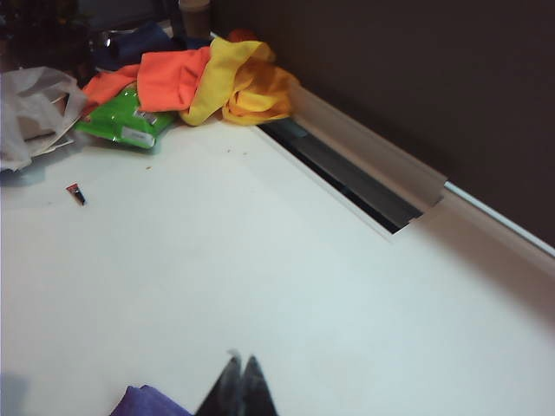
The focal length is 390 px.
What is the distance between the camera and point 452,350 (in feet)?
1.460

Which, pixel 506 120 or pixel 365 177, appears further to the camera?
pixel 365 177

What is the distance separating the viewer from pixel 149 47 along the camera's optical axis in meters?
0.790

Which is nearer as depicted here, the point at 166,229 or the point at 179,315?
the point at 179,315

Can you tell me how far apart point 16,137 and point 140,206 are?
224mm

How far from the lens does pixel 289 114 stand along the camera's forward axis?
77.5 cm

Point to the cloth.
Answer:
(147, 405)

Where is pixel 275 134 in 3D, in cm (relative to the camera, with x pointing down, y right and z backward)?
(-13.6, -1.3, -74.1)

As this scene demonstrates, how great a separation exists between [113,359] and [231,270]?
0.168 meters

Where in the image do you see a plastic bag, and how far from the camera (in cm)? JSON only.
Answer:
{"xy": [29, 108], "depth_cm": 62.8}

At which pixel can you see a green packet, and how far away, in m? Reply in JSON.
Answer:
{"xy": [122, 122], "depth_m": 0.676}

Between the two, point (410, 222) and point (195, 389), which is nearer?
point (195, 389)

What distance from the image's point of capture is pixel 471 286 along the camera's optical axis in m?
0.505

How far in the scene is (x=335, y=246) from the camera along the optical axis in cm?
55.1

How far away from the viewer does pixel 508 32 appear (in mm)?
438

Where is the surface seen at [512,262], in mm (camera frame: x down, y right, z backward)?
(74, 309, -531)

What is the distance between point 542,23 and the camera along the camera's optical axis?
0.408m

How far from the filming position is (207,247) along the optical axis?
550 millimetres

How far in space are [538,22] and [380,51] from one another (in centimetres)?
22.4

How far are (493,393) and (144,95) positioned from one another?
67.5 cm
